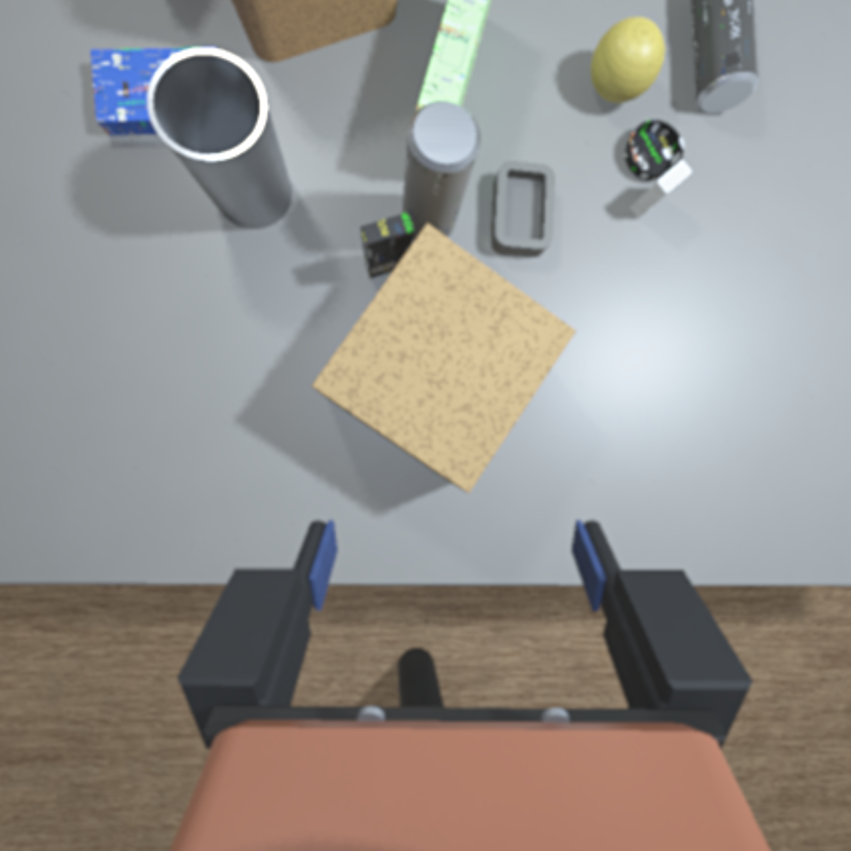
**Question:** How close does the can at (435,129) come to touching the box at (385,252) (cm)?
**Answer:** 1.3 cm

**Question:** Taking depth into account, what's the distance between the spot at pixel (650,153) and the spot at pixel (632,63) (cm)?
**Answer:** 8.8 cm

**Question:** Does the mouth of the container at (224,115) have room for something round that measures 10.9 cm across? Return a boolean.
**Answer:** False

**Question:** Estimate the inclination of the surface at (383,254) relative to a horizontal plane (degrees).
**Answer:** 90 degrees

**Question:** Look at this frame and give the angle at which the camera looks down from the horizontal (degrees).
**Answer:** 85 degrees

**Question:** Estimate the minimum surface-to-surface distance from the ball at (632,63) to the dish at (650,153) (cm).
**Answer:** 2.2 cm

